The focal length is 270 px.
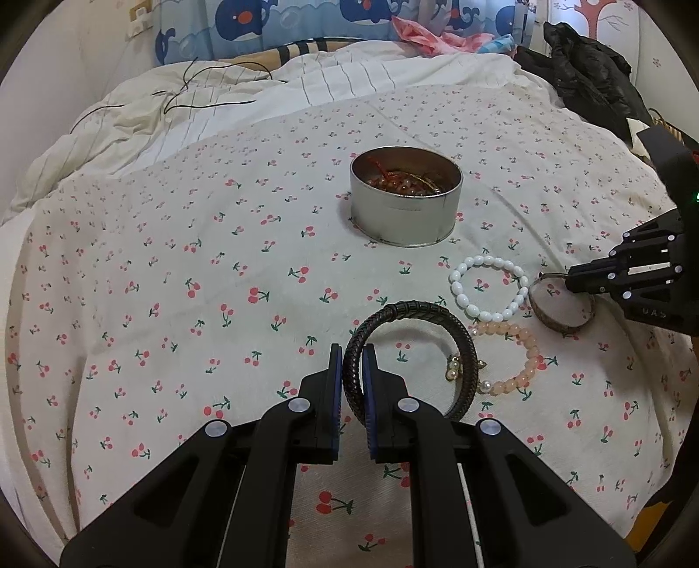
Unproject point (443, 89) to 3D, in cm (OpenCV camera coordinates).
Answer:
(22.0, -44.8, 47.0)

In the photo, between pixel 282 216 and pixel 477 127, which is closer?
pixel 282 216

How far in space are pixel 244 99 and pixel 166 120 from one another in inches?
8.99

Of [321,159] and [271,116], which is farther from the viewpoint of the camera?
[271,116]

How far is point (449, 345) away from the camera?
159 millimetres

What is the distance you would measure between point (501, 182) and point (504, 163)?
0.050m

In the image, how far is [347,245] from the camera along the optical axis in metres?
0.212

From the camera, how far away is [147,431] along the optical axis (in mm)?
128

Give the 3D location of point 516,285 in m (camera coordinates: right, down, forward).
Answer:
(0.134, 0.001, 0.184)

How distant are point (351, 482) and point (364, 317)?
0.101 meters

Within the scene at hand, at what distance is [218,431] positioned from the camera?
0.062 m

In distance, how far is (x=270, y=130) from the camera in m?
0.378

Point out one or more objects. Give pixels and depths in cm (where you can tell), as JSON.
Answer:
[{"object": "round silver tin", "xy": [406, 206], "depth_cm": 18.5}, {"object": "cherry-print bedsheet", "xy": [175, 306], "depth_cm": 19.1}, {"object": "black braided leather bracelet", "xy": [411, 350]}]

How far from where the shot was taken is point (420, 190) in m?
0.247

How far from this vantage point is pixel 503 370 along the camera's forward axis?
0.473 feet

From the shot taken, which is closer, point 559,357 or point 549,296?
point 559,357

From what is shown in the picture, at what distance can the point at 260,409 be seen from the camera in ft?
0.466

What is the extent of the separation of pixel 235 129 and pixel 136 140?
334 mm
